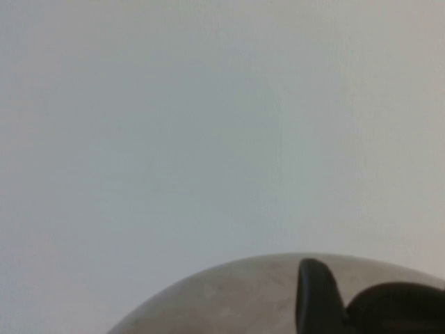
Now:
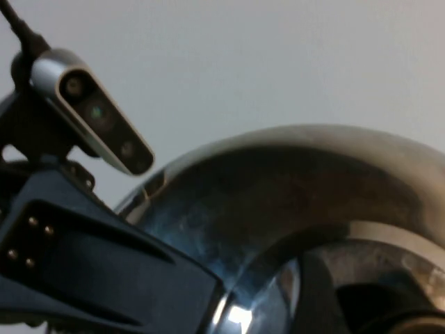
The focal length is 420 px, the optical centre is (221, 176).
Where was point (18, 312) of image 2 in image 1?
moved
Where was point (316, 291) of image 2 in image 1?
on the gripper
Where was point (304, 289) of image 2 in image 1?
on the gripper
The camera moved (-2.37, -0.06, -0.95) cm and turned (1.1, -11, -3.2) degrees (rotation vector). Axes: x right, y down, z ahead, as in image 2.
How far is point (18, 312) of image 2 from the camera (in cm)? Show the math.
Match in image 1: it moved, so can't triangulate
Estimated depth ≈ 12.2 cm
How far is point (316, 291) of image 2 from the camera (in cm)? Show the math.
Match in image 1: it moves with the camera, so can't triangulate
Estimated depth ≈ 9.6 cm
